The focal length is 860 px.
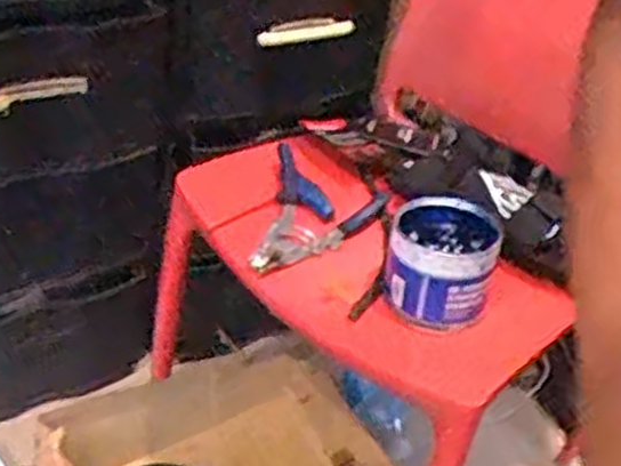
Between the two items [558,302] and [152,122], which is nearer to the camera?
[558,302]

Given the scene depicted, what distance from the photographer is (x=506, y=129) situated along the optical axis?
118.1 centimetres

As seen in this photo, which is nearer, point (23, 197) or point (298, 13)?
point (23, 197)

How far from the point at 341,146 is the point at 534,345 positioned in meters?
0.352

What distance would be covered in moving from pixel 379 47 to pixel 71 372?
639 mm

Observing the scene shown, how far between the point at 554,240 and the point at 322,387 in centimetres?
40.6

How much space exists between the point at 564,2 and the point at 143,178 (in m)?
0.590

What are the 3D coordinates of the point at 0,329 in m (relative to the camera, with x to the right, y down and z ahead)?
(-0.401, 0.125, 1.092)

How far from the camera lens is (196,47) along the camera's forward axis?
1.001 metres

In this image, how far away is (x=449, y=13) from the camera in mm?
1100

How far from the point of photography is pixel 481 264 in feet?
2.571

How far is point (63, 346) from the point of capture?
1.165 meters

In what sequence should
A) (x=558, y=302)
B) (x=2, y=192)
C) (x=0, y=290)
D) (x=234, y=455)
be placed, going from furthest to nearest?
(x=234, y=455) → (x=0, y=290) → (x=2, y=192) → (x=558, y=302)

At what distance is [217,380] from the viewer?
3.789ft

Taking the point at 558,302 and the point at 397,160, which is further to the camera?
the point at 397,160

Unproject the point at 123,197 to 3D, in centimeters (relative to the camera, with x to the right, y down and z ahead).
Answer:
(-23.8, -4.6, 108.4)

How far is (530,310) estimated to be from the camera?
32.51 inches

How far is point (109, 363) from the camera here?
4.036 feet

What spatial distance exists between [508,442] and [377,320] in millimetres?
563

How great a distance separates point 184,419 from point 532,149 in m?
0.605

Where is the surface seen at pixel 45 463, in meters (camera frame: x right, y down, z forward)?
(-0.330, 0.286, 1.052)

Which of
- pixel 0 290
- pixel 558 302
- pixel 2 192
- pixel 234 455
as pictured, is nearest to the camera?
pixel 558 302

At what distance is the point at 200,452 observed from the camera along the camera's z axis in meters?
1.173
